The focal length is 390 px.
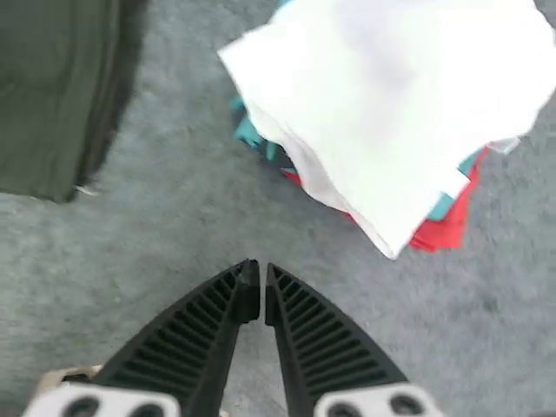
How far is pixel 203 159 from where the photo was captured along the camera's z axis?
0.26 meters

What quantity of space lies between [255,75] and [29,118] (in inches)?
5.56

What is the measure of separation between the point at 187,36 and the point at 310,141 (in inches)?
4.42

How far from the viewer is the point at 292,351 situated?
9.5 cm

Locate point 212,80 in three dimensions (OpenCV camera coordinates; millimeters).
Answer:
(-49, -85, 259)

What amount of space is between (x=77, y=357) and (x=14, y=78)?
179 millimetres

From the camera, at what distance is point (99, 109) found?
24.7cm

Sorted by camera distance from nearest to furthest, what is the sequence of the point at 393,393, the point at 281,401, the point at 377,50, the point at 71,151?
the point at 393,393, the point at 377,50, the point at 71,151, the point at 281,401

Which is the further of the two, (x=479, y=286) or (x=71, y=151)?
(x=479, y=286)

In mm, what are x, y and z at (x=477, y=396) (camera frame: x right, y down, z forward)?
(157, 155, 323)

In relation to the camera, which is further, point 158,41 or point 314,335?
point 158,41

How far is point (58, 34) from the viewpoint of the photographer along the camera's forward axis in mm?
238

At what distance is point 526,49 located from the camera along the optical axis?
216 millimetres

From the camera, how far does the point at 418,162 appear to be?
218 mm

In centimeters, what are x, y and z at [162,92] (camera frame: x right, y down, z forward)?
(-8.0, -7.5, 25.3)

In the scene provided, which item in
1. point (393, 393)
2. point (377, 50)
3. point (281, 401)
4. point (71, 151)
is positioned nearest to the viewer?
point (393, 393)

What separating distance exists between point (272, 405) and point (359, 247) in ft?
0.43

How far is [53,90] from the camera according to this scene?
240mm

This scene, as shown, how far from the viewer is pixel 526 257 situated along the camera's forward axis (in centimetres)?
32.1

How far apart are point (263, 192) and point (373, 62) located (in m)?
0.11

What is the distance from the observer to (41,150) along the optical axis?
24.2 centimetres

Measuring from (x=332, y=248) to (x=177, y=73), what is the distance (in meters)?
0.16

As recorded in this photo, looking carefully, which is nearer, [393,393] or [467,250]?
[393,393]
